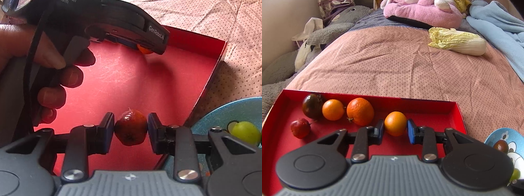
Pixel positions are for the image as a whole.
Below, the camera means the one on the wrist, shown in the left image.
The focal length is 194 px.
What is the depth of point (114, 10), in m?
0.131
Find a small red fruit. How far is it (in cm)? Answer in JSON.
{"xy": [130, 128], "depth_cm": 12.9}
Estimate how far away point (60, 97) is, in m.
0.146
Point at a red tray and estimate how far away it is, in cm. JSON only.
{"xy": [131, 78], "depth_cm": 25.7}
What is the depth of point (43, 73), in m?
0.134
